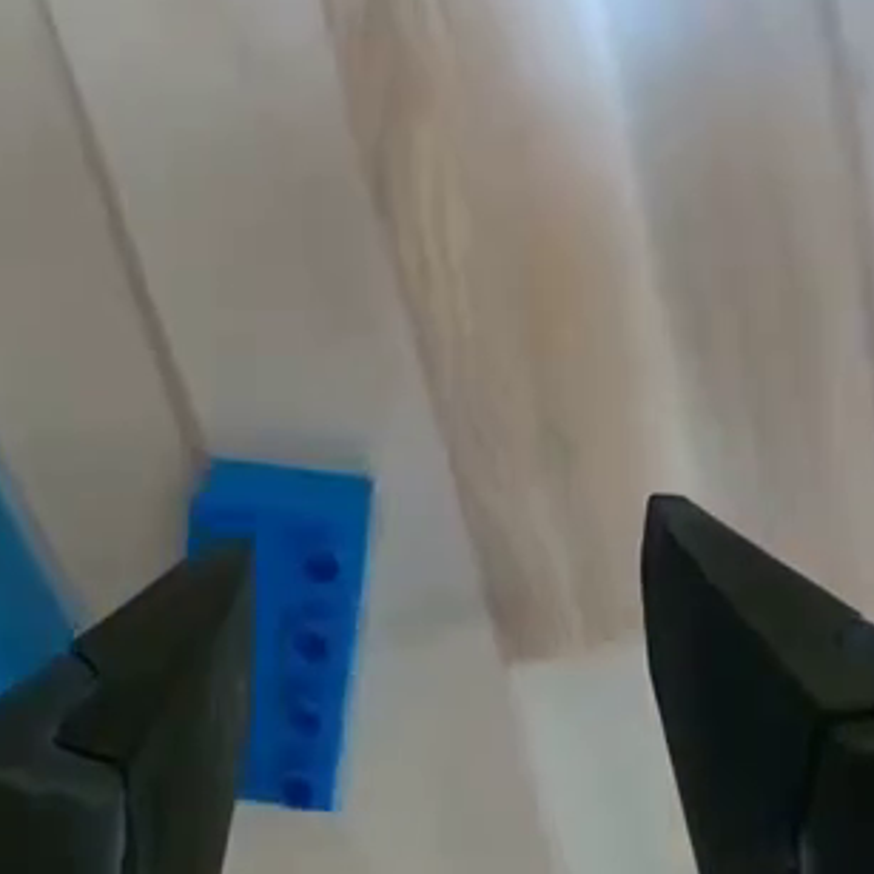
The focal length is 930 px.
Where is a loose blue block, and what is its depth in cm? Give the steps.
Location: (286, 624)
Endpoints: (250, 798), (287, 464)
Apparent size = √((287 - 250)² + (798 - 464)²) = 336 px
Actual size ≈ 6.5 cm
Depth = focal length · actual size / apparent size = 930 · 6.5 / 336 = 18.0 cm
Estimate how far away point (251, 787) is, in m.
0.178
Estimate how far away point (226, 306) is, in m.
0.170
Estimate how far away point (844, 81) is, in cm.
14.7
